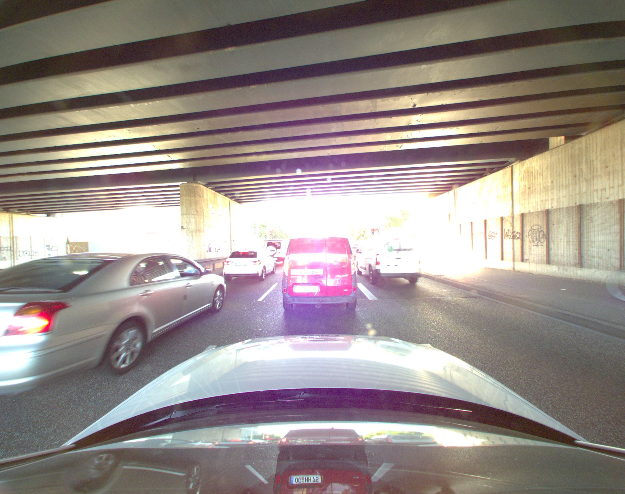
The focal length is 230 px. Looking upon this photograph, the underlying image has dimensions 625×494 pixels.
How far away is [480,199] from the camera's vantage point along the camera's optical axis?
12208mm

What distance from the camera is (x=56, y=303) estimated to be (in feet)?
7.16

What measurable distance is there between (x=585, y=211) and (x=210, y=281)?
443 inches

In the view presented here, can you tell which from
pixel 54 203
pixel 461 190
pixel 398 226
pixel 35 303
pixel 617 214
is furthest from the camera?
pixel 398 226

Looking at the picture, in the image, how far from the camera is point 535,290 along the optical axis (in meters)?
6.43

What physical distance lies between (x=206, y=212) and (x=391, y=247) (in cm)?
1034

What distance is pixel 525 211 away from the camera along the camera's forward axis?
9.58 meters

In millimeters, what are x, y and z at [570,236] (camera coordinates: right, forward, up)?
(8562, 7883, 293)

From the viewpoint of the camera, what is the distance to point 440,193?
1870 centimetres

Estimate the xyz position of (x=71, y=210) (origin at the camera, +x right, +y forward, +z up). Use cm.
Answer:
(-2269, 2164, 317)

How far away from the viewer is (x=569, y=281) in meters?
7.31

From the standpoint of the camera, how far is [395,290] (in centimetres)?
771

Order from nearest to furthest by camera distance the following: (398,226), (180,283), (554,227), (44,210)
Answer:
1. (180,283)
2. (554,227)
3. (44,210)
4. (398,226)

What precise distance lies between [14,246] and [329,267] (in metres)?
29.9

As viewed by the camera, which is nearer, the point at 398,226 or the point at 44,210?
the point at 44,210

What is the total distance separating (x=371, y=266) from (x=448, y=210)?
9.30 meters

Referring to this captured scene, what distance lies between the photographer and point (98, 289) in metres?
2.62

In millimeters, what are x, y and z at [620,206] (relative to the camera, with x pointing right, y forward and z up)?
(8501, 6539, 1076)

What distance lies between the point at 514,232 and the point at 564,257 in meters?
2.33

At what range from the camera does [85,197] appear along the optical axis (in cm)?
1655

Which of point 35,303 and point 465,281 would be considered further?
point 465,281

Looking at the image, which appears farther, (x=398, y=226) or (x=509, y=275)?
(x=398, y=226)

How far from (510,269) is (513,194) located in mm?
3272
